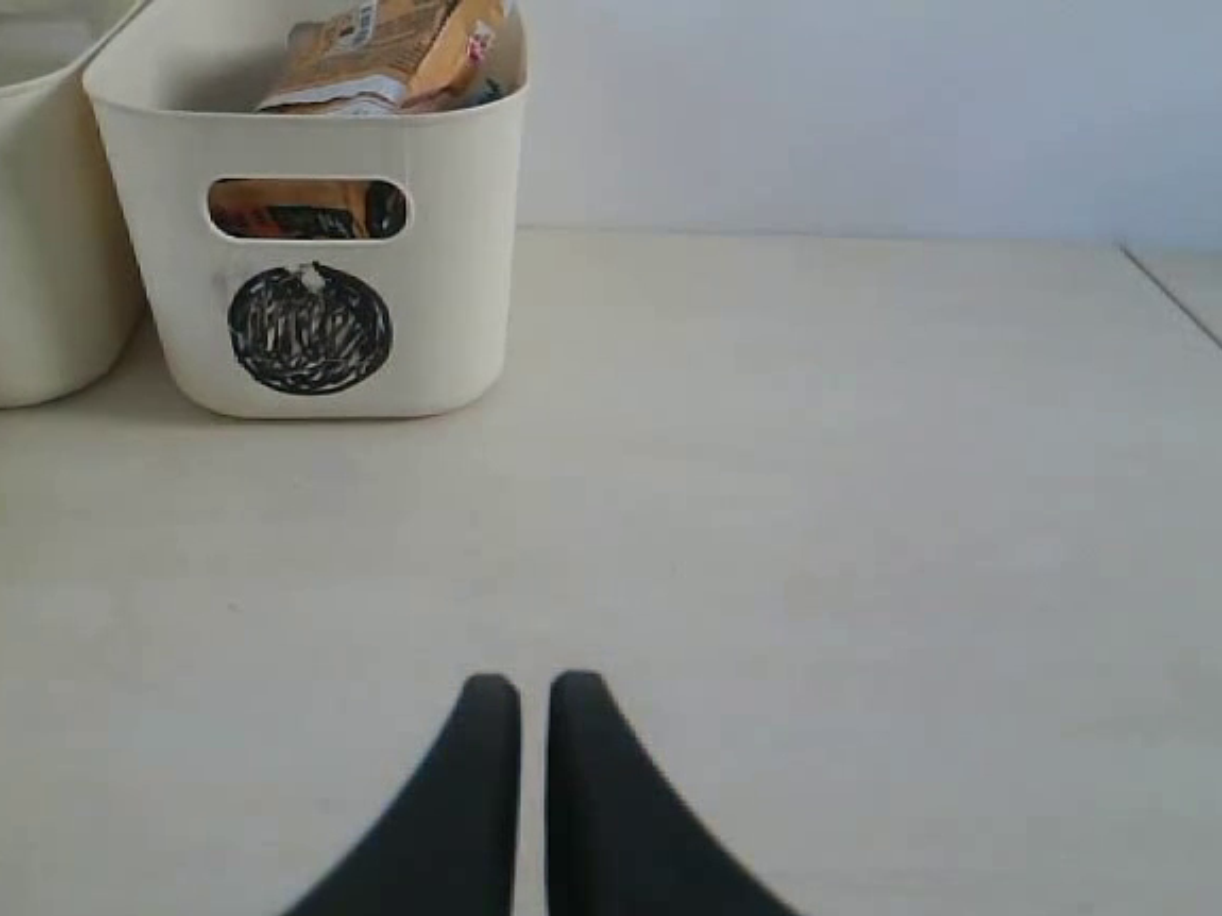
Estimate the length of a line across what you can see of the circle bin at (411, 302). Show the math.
Physical size ≈ 15.7 cm
Opposite edges: (124, 209), (515, 209)
Size in the image = 515 − 124 = 391 px
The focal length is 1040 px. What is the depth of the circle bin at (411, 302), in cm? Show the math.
Depth = focal length × physical size ÷ size in the image = 1040 × 15.7 ÷ 391 = 41.8 cm
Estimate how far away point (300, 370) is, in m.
0.457
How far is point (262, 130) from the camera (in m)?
0.386
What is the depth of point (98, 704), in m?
0.346
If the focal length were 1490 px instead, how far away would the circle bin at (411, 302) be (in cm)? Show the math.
Depth = focal length × physical size ÷ size in the image = 1490 × 15.7 ÷ 391 = 59.8 cm
